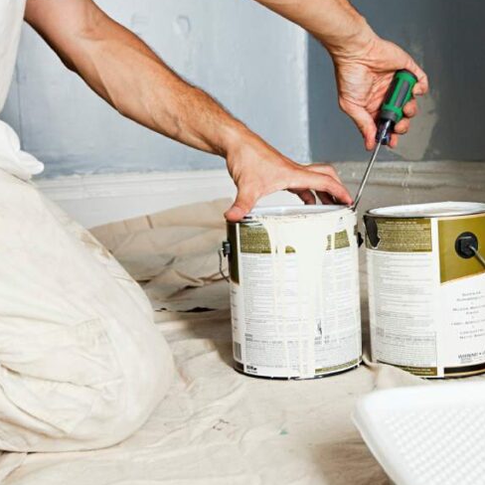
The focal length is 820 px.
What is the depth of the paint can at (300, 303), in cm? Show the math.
Opposite edges: (291, 206), (291, 379)
True size ≈ 22.1 cm
Size in pixels = 379 - 206 = 173 px
Depth = focal length * true size / size in pixels = 820 * 22.1 / 173 = 104.8 cm
